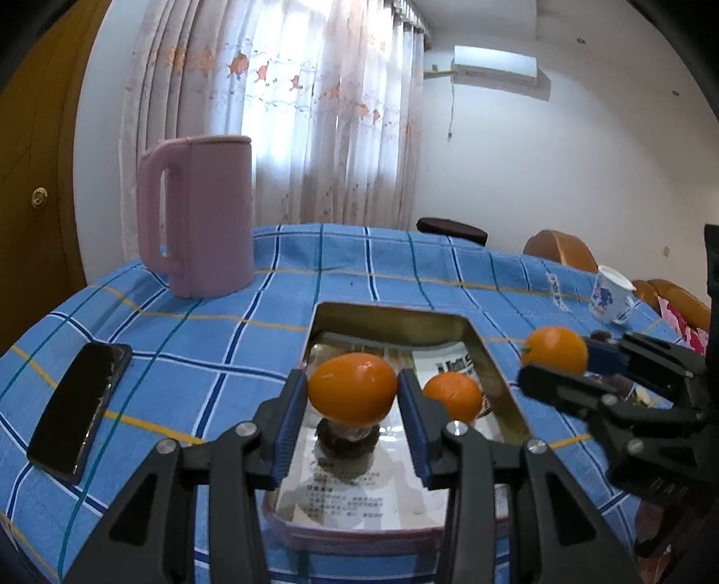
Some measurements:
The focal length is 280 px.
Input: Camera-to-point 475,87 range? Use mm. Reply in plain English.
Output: Around 1768 mm.
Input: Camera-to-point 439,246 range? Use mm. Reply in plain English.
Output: Around 464 mm.
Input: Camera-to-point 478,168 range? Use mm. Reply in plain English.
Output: Around 2119 mm.
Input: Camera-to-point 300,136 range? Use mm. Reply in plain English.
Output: Around 1143 mm.
